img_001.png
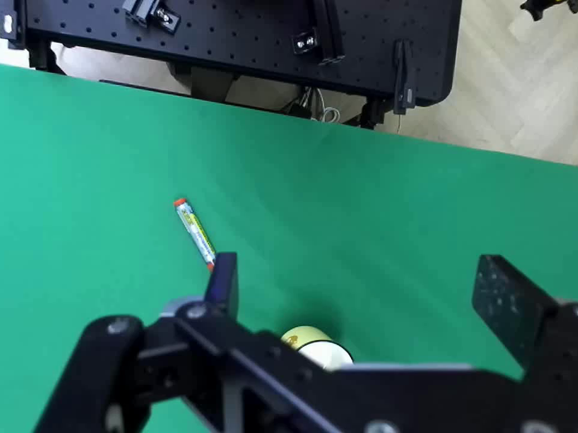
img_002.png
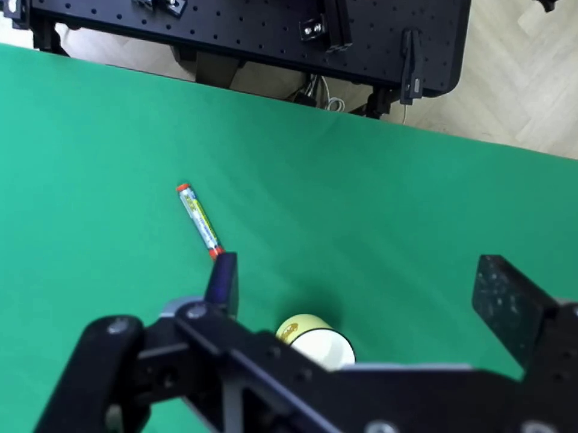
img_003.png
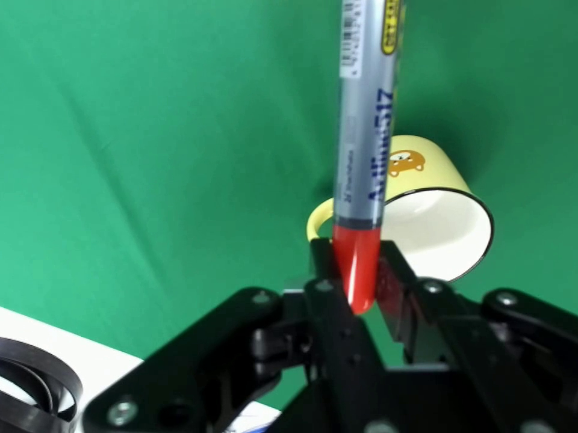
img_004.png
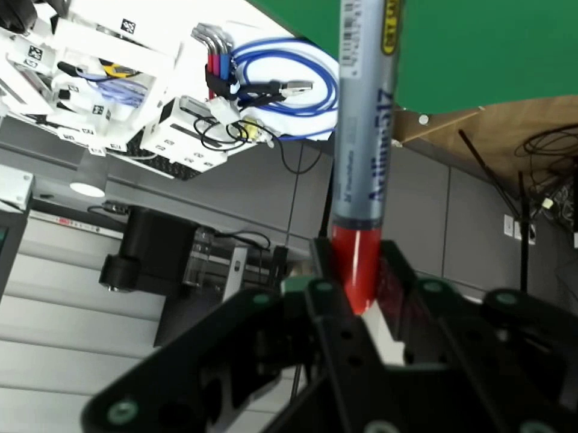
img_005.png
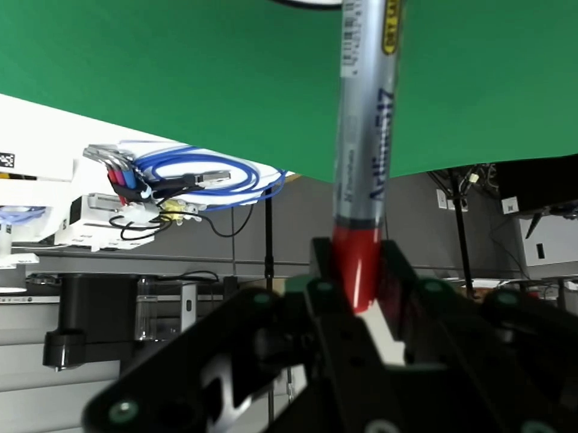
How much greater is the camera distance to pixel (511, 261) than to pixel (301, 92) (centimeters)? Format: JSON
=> {"estimate_cm": 233.2}
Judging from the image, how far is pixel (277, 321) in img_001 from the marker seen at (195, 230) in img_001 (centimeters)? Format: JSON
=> {"estimate_cm": 17.1}
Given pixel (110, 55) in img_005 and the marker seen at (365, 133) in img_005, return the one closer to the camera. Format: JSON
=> {"estimate": "marker seen at (365, 133) in img_005"}
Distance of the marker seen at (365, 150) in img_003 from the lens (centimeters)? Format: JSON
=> {"estimate_cm": 13.9}
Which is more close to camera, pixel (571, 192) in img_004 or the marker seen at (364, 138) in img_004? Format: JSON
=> {"estimate": "marker seen at (364, 138) in img_004"}
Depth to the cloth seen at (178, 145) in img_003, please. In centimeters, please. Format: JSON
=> {"estimate_cm": 34.6}
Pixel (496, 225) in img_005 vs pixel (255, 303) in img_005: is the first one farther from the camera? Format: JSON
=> {"estimate": true}
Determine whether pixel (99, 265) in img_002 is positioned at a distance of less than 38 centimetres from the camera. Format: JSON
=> {"estimate": false}
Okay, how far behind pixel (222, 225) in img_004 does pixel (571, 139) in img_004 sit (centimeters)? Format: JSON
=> {"estimate_cm": 46.1}
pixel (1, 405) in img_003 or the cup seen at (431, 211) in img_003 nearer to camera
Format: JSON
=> {"estimate": "cup seen at (431, 211) in img_003"}
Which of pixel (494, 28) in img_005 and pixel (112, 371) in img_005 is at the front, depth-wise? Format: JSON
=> {"estimate": "pixel (494, 28) in img_005"}
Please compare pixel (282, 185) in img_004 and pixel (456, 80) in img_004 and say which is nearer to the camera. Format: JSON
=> {"estimate": "pixel (456, 80) in img_004"}
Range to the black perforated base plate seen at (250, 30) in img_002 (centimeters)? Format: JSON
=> {"estimate_cm": 58.1}
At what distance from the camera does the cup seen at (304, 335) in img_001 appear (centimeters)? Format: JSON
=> {"estimate_cm": 56.6}
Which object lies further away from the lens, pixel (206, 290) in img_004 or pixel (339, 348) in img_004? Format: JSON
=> {"estimate": "pixel (206, 290) in img_004"}
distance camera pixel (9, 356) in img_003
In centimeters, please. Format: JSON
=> {"estimate_cm": 51.0}
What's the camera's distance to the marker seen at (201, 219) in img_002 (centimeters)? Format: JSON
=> {"estimate_cm": 56.8}
